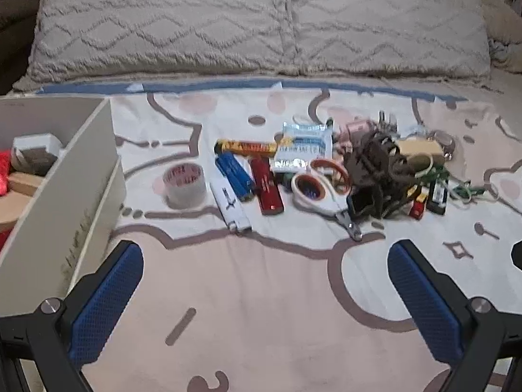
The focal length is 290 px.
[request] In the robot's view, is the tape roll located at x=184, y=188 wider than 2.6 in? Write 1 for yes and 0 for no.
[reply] 0
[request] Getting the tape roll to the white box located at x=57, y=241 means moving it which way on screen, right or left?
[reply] left
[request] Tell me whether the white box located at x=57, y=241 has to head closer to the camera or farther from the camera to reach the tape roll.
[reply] farther
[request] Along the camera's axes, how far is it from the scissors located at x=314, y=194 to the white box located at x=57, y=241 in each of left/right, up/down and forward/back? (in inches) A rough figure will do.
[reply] left by 7, down by 1 and back by 6
